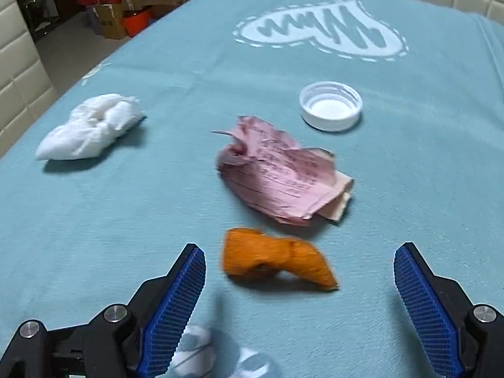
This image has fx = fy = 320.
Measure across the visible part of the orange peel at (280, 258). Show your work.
True size: about 4.4 cm
Opposite edges: (222, 251), (328, 264)
Size in the image = sqrt((328 - 222)^2 + (264 - 251)^2) = 107 px
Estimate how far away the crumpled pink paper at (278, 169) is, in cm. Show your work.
True size: about 4.0 cm
Opposite edges: (259, 211), (293, 139)
Size in the image = sqrt((293 - 259)^2 + (211 - 139)^2) = 80 px
Distance = focal length * true size / size in the image = 320 * 4.0 / 80 = 16.0 cm
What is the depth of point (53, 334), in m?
0.063
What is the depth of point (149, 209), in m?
0.162
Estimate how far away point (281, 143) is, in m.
0.167
